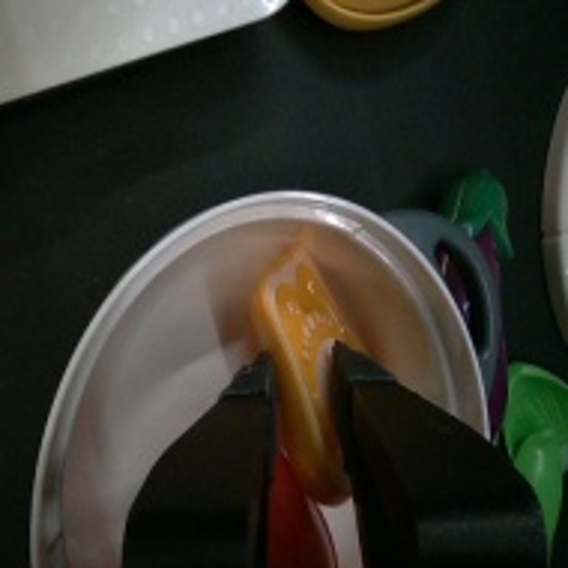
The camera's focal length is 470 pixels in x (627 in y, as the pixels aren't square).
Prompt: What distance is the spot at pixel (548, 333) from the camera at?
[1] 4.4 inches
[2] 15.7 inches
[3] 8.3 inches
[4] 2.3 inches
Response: [3]

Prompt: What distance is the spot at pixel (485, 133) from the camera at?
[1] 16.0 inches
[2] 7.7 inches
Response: [2]

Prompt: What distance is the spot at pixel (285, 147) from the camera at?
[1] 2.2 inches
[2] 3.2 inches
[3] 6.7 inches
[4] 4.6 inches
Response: [3]

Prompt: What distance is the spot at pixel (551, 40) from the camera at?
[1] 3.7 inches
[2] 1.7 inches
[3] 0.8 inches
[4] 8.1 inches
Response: [4]

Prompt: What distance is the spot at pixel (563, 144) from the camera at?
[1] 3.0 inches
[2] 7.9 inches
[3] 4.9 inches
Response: [2]

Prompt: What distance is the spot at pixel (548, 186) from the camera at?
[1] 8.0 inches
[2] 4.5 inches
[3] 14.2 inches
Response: [1]

